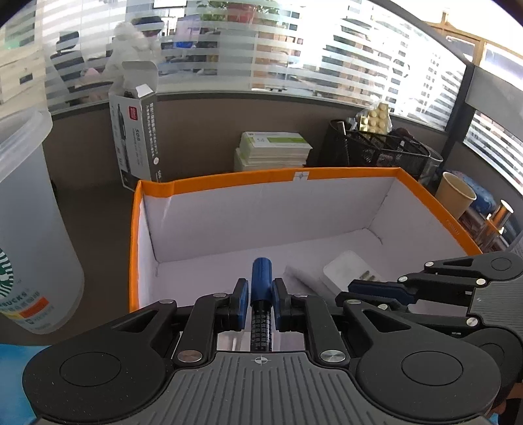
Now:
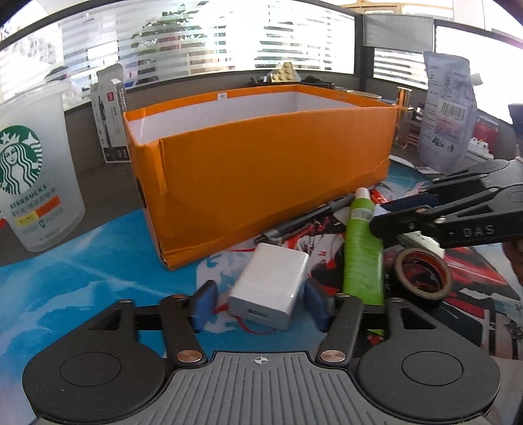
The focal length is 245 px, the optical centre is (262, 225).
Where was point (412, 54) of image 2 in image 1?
[513, 138]
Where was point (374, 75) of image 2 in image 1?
[465, 141]
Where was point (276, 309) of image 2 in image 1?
out of view
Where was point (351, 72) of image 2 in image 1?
[442, 128]
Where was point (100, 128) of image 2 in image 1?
[119, 146]
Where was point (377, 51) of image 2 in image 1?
[476, 115]
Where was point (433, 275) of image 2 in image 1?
out of view
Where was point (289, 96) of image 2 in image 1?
[383, 183]
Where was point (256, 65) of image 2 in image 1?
[345, 98]
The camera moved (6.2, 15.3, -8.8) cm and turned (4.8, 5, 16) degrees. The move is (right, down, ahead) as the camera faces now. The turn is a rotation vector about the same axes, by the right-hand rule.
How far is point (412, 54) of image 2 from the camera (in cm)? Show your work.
Same point in image 1: (513, 138)
Lens distortion: too large to triangulate
Depth ~ 44.4 cm
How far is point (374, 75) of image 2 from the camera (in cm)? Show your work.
Same point in image 1: (465, 141)
Lens distortion: too large to triangulate
Depth ~ 58.9 cm
